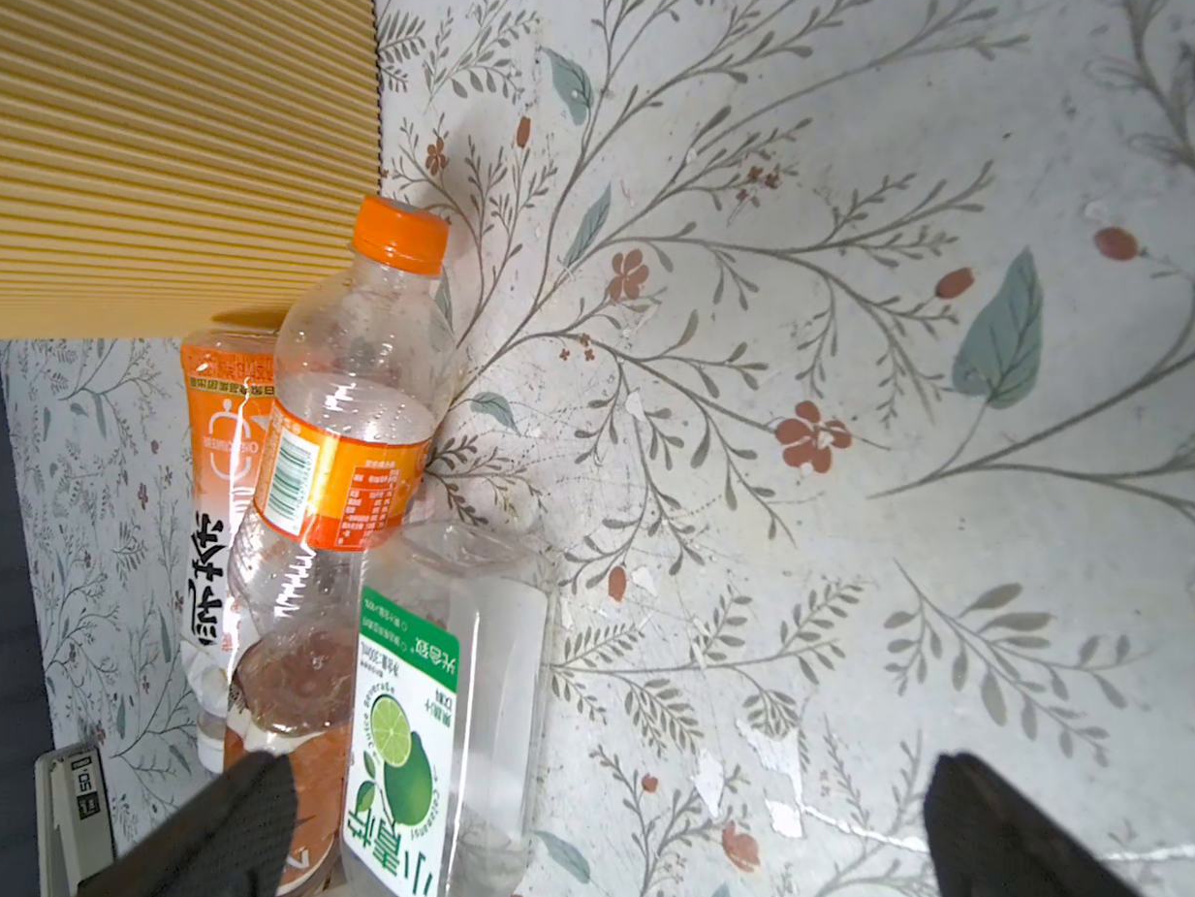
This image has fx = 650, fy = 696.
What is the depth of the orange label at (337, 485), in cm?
22.8
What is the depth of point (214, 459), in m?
0.271
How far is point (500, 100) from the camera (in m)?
0.240
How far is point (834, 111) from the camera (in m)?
0.170
